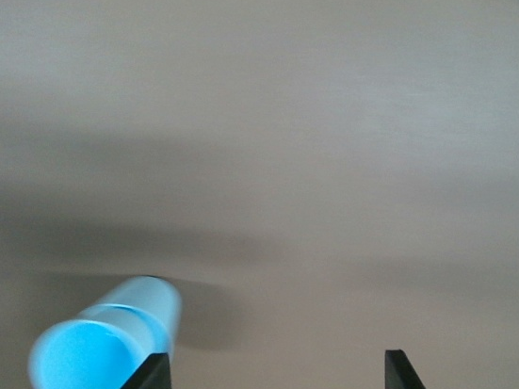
the bright-blue-lined cup from fingertips, gripper axes ... left: 16 cm, down: 6 cm and forward: 12 cm
